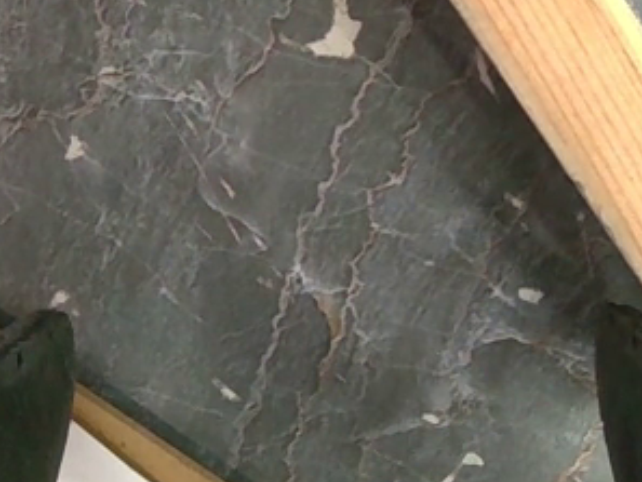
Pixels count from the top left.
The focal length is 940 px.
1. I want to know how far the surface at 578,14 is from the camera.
Somewhere near 5.2 in.
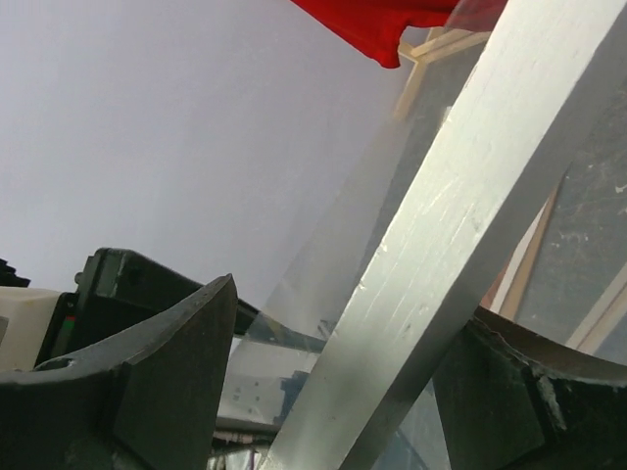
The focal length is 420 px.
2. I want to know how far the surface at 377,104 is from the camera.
Somewhere near 35.0 in.
